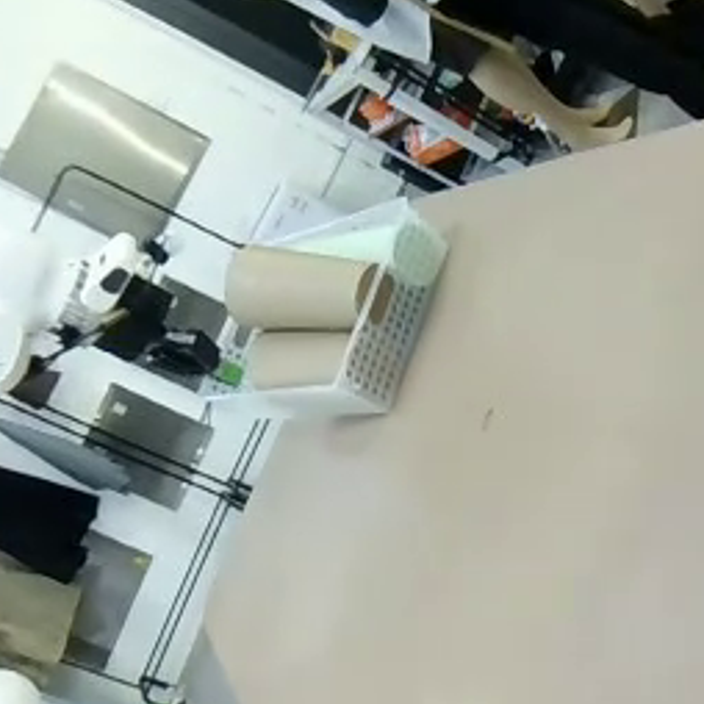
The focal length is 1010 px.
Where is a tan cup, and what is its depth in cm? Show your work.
Location: (281, 292)
Edge pixels: (307, 256), (307, 328)
Span in the image = 328 - 256 = 72 px
Physical span ≈ 7.3 cm
Distance from the camera = focal length · physical span / span in the image = 1010 · 7.3 / 72 = 102.4 cm
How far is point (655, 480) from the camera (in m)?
0.546
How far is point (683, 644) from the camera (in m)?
0.468
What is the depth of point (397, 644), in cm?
73.6
